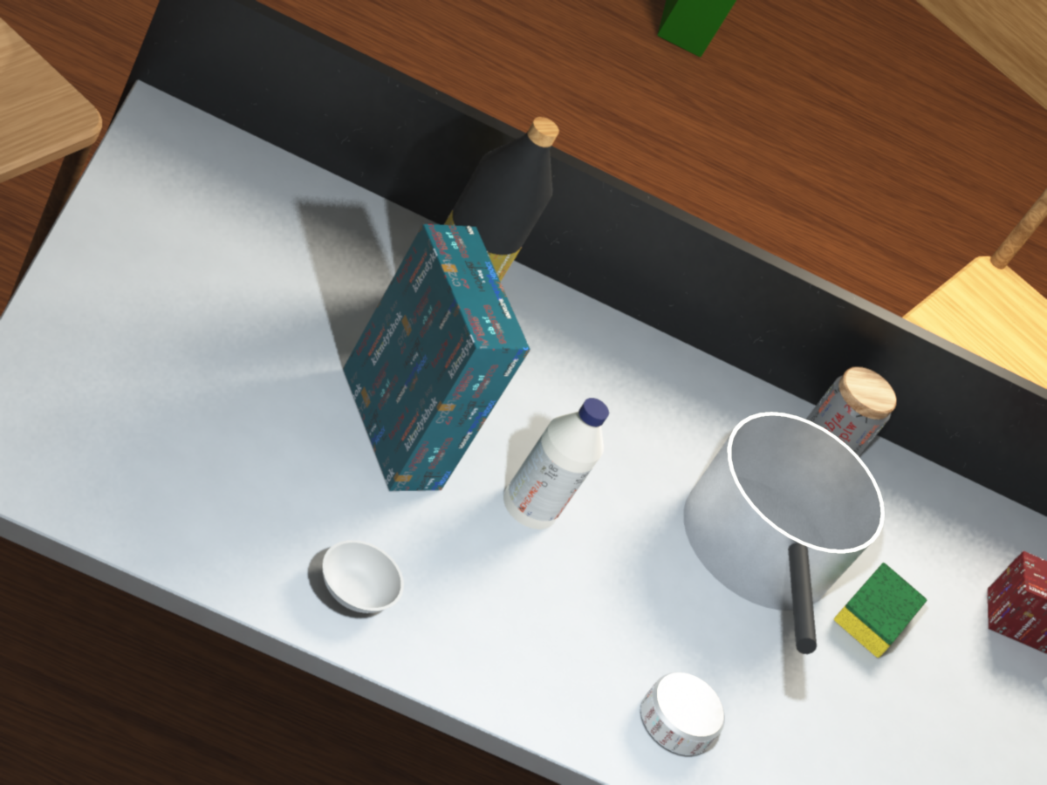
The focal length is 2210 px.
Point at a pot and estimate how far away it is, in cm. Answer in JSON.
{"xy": [794, 498], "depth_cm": 262.9}
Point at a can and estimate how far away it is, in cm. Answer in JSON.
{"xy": [682, 713], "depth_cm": 228.6}
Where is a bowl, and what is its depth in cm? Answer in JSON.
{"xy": [362, 576], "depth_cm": 226.6}
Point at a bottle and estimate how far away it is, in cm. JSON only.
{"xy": [557, 466], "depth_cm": 235.6}
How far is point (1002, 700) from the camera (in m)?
2.564
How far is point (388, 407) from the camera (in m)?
2.370
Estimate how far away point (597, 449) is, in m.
2.356
